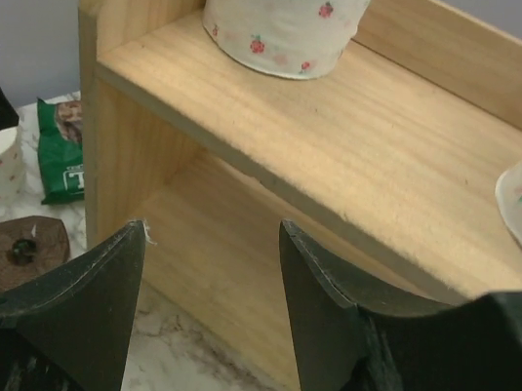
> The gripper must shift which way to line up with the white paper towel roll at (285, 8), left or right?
Right.
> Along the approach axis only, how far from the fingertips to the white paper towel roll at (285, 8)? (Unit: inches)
5.5in.
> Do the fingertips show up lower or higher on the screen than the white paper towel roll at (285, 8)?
Lower.
